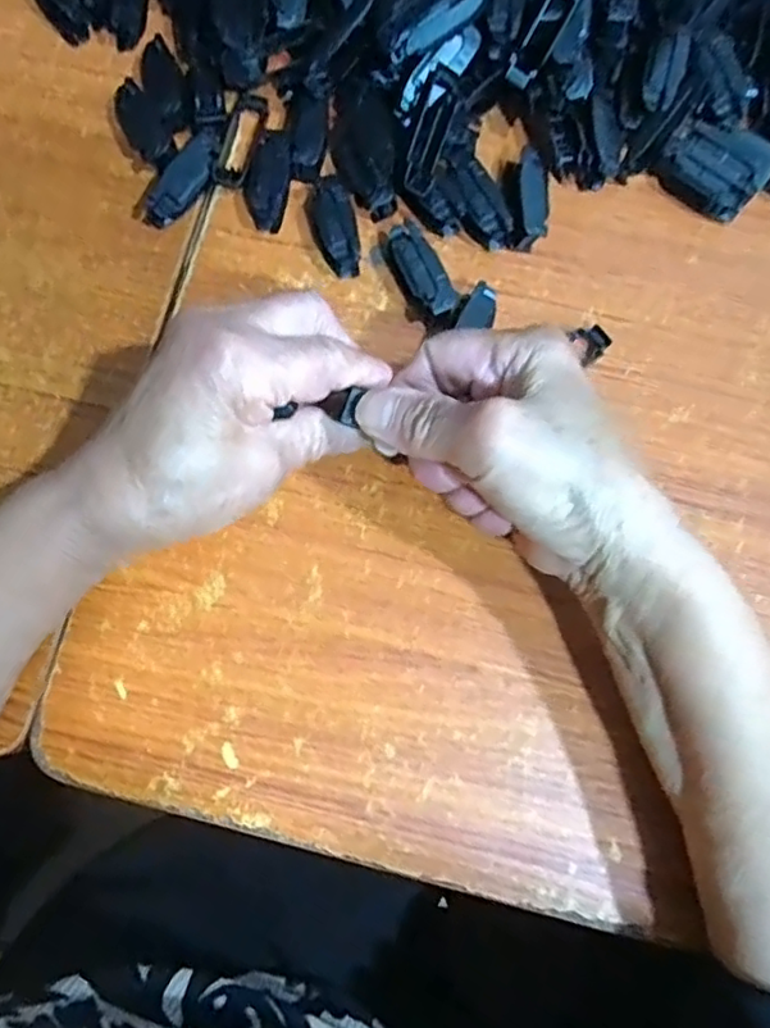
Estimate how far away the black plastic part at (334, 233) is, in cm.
36.0
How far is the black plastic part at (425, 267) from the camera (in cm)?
35.4
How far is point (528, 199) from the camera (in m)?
0.356
